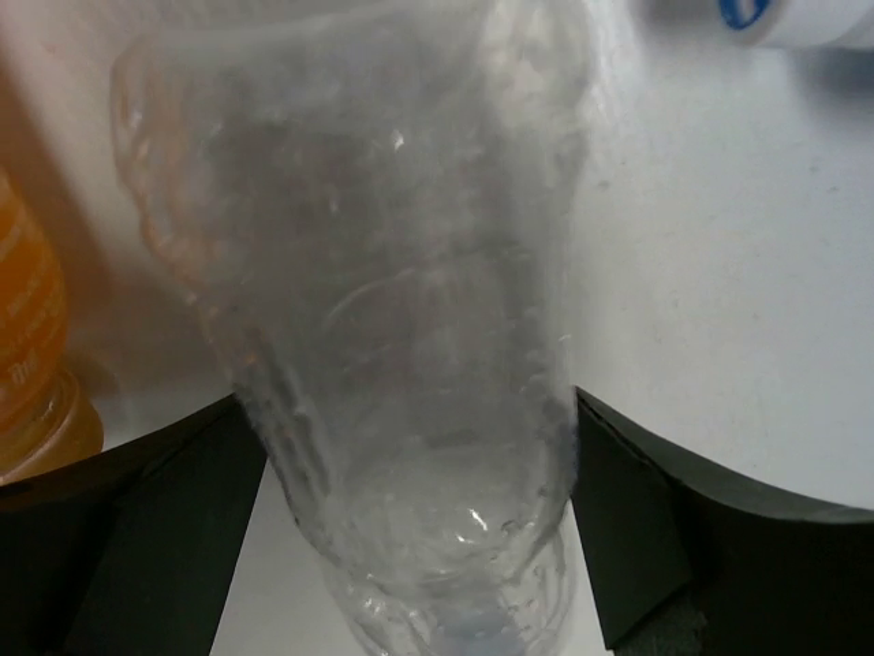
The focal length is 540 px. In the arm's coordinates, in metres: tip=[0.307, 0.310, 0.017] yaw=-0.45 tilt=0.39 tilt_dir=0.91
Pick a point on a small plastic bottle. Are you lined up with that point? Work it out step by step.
Small plastic bottle: pixel (772, 23)
Where the gripper would land: (414, 395)
Offset right in the image ~ 0.052 m
Offset up in the image ~ 0.090 m
Image right, in the arm's axes = (cos(yaw), sin(yaw)) = (cos(-0.45), sin(-0.45)) = (0.900, -0.435)
Image up, in the arm's axes = (-sin(yaw), cos(yaw)) = (0.435, 0.900)
Move = offset right * image right + offset up * image up = 0.052 * (0.900, -0.435) + 0.090 * (0.435, 0.900) = (0.086, 0.058) m
Target = tip + move = (0.307, 0.310) + (0.086, 0.058) = (0.393, 0.368) m
Length of the move = sqrt(0.086**2 + 0.058**2) = 0.104 m
Lined up (within 0.02 m)? 0.104 >= 0.02, so no
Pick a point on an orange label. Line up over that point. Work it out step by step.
Orange label: pixel (32, 280)
Where the gripper would land: (414, 395)
Offset right in the image ~ -0.071 m
Offset up in the image ~ 0.048 m
Image right, in the arm's axes = (cos(yaw), sin(yaw)) = (cos(-0.45), sin(-0.45)) = (0.900, -0.435)
Image up, in the arm's axes = (-sin(yaw), cos(yaw)) = (0.435, 0.900)
Move = offset right * image right + offset up * image up = -0.071 * (0.900, -0.435) + 0.048 * (0.435, 0.900) = (-0.043, 0.074) m
Target = tip + move = (0.307, 0.310) + (-0.043, 0.074) = (0.264, 0.384) m
Length of the move = sqrt((-0.043)**2 + 0.074**2) = 0.086 m
Lined up before moving (within 0.02 m)? 0.086 >= 0.02, so no
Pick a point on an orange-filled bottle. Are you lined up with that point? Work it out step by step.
Orange-filled bottle: pixel (49, 424)
Where the gripper would land: (414, 395)
Offset right in the image ~ -0.081 m
Offset up in the image ~ 0.012 m, ignoring height (the point only appears below the landing spot because of the viewpoint)
Image right, in the arm's axes = (cos(yaw), sin(yaw)) = (cos(-0.45), sin(-0.45)) = (0.900, -0.435)
Image up, in the arm's axes = (-sin(yaw), cos(yaw)) = (0.435, 0.900)
Move = offset right * image right + offset up * image up = -0.081 * (0.900, -0.435) + 0.012 * (0.435, 0.900) = (-0.068, 0.046) m
Target = tip + move = (0.307, 0.310) + (-0.068, 0.046) = (0.239, 0.356) m
Length of the move = sqrt((-0.068)**2 + 0.046**2) = 0.082 m
Lined up (within 0.02 m)? 0.082 >= 0.02, so no
